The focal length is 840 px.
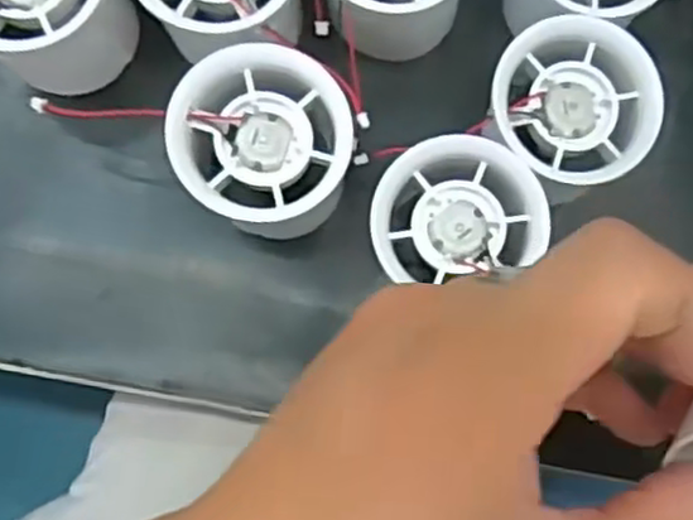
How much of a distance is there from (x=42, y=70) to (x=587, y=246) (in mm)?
238

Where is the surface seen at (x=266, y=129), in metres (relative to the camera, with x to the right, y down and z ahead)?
(-0.024, -0.042, 0.287)

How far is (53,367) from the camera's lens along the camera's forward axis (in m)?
0.320

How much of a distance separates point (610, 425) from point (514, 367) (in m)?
0.074

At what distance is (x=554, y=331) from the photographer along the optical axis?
0.146 metres

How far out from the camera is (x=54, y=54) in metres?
0.321

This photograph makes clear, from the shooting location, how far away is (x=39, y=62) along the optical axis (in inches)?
12.67

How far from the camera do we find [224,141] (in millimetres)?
285

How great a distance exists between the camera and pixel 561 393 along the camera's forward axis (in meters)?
0.148

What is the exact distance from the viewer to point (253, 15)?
28.5 cm

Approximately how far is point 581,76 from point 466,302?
157 mm

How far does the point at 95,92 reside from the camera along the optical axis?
1.096ft

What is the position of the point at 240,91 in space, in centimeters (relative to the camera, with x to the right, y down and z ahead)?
(-3.3, -5.4, 28.7)

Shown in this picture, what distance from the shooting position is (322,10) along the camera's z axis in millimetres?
299

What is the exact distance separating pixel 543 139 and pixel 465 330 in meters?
0.148

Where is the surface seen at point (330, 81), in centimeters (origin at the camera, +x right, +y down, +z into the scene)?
(-0.4, -5.7, 28.1)
